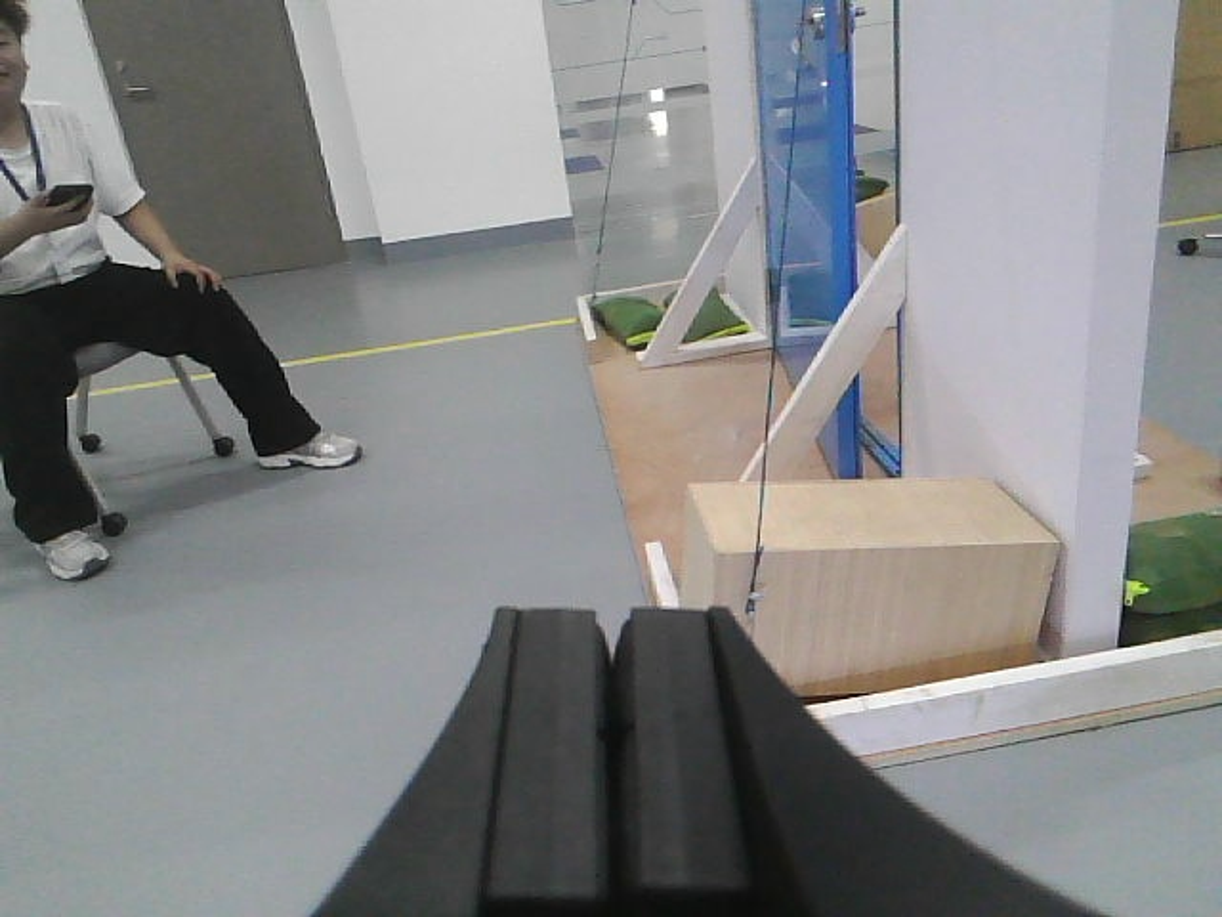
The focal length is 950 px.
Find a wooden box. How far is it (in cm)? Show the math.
Pixel: (869, 575)
Opposite edges: (867, 481), (871, 691)
Size in pixels = sqrt((871 - 867)**2 + (691 - 481)**2) = 210 px
True size ~ 30.6 cm
Depth = focal length * true size / size in pixels = 950 * 30.6 / 210 = 138.4 cm
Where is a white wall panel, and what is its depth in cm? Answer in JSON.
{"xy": [1032, 287], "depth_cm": 129.6}
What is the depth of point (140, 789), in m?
1.478
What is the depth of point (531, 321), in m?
3.502
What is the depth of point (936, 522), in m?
1.340
